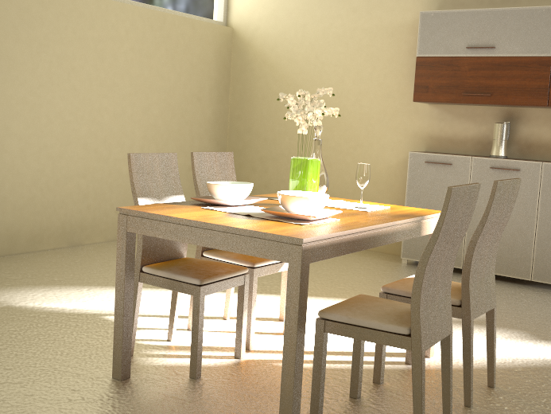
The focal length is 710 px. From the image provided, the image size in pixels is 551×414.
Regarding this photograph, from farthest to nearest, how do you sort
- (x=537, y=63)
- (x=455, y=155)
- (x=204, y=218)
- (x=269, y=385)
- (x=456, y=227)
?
(x=455, y=155)
(x=537, y=63)
(x=269, y=385)
(x=204, y=218)
(x=456, y=227)

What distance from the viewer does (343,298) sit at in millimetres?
5001

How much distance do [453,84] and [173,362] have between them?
3675 millimetres

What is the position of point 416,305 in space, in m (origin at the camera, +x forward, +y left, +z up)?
(2.63, -0.52, -0.37)

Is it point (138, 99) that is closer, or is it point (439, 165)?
point (439, 165)

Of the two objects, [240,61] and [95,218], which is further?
[240,61]

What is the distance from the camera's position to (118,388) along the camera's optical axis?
314 centimetres

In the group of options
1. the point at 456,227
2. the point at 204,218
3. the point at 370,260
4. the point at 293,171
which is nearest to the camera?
the point at 456,227

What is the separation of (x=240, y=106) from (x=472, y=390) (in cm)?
513

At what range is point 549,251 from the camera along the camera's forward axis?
5.62 meters

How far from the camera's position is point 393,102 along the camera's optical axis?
669cm

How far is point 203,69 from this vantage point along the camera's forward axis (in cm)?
742

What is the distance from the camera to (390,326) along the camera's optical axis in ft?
8.81

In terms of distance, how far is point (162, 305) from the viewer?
4.54 m

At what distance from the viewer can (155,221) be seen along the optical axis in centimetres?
304

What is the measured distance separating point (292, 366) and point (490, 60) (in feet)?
13.1

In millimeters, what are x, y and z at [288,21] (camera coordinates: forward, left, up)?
(7311, -133, 1927)

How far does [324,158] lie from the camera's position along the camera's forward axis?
23.5 ft

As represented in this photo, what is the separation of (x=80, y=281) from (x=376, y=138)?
10.5 feet

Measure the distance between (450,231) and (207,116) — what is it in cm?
519

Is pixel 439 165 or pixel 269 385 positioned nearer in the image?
pixel 269 385

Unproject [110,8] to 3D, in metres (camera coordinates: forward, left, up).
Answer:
(6.31, 1.48, 1.78)

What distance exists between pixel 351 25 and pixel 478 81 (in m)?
1.59
